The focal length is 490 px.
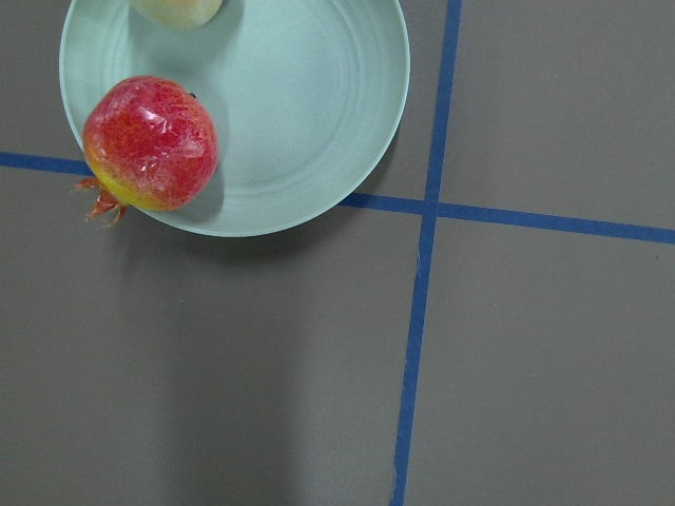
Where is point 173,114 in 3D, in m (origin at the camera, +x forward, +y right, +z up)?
(0.278, -0.094, 0.078)

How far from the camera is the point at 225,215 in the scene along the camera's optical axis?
333 mm

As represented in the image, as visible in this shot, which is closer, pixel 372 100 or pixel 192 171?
pixel 192 171

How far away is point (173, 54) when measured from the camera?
1.129ft

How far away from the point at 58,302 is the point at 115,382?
0.231 ft

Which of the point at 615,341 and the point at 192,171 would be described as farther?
the point at 615,341

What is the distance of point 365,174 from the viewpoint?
0.322 meters

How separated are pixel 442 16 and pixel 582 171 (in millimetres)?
152

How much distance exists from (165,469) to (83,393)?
7.9 cm

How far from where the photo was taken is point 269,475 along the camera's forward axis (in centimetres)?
34.8

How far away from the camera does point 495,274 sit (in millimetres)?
351

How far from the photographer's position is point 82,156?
34.9cm

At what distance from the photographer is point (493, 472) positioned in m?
0.349

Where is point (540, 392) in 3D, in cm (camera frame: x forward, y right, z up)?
(35.1, 14.6, -10.2)

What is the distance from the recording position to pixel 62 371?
34.7cm

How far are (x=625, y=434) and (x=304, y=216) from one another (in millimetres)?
280

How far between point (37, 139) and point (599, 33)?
0.415m

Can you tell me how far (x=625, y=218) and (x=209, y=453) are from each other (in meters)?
0.345

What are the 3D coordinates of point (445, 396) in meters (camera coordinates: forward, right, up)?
(0.350, 0.078, -0.105)

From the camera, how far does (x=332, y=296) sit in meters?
0.350
